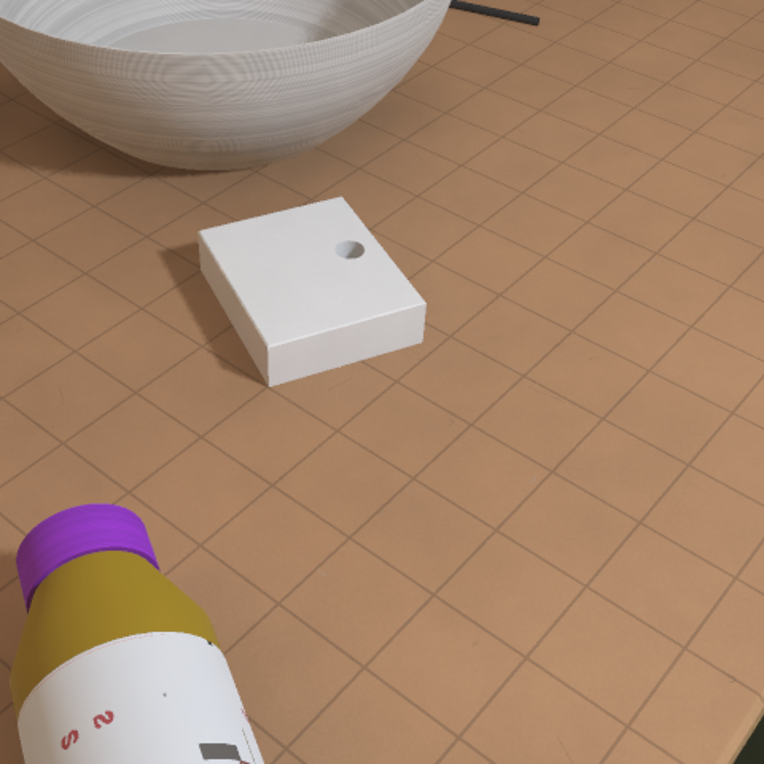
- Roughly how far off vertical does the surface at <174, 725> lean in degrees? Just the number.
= 74
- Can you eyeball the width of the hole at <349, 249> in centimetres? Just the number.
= 1
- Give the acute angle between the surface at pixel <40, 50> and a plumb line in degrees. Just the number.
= 7
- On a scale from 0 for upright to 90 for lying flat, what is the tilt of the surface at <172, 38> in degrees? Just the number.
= 90
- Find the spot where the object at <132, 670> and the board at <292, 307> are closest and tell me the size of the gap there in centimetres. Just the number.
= 8
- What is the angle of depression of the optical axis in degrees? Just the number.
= 43
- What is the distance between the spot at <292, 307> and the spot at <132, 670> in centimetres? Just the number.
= 14
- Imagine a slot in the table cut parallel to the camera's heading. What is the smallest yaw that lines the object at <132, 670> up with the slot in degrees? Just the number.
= 26
